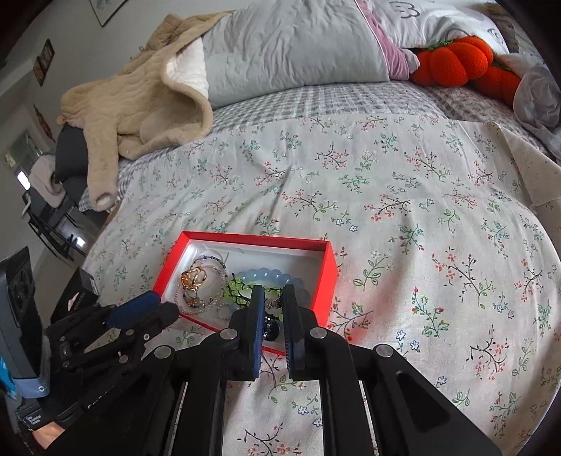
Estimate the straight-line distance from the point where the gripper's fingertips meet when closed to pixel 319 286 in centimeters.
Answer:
3.6

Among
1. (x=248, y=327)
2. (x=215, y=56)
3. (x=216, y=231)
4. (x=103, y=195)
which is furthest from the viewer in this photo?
(x=103, y=195)

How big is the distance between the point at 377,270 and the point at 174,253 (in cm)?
22.6

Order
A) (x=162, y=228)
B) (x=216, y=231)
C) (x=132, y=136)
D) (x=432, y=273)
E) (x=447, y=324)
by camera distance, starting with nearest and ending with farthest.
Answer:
(x=447, y=324)
(x=432, y=273)
(x=216, y=231)
(x=162, y=228)
(x=132, y=136)

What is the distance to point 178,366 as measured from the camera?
6.2 centimetres

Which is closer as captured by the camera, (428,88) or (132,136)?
(428,88)

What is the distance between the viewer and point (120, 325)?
0.14 m

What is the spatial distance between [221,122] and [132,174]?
1.269 ft

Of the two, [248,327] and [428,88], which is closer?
[248,327]

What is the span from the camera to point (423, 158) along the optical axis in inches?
10.61

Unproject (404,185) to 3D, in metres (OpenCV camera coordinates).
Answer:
(0.183, -0.073, 0.257)

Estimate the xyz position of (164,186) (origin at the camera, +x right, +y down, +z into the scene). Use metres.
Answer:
(-0.292, -0.135, 0.509)

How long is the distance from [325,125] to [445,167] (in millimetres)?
223

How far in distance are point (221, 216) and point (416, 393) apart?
320mm

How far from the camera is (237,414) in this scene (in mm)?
147

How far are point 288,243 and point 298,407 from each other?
146 mm

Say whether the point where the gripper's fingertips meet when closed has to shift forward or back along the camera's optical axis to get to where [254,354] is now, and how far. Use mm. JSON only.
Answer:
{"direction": "back", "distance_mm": 60}

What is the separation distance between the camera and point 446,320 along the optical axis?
138 millimetres

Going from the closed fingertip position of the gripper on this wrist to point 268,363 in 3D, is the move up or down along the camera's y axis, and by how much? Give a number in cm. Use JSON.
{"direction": "down", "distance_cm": 8.0}

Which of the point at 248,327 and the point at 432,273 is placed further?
the point at 432,273

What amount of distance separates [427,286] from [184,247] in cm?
27.3

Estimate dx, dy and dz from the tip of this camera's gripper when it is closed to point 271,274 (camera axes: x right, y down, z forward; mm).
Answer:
(-3, -4, 55)

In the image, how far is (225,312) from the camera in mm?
185

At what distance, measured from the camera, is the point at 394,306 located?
0.538ft

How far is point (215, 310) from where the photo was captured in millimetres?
190

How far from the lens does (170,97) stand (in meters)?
0.64

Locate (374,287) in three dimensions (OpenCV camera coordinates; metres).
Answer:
(0.095, 0.048, 0.186)
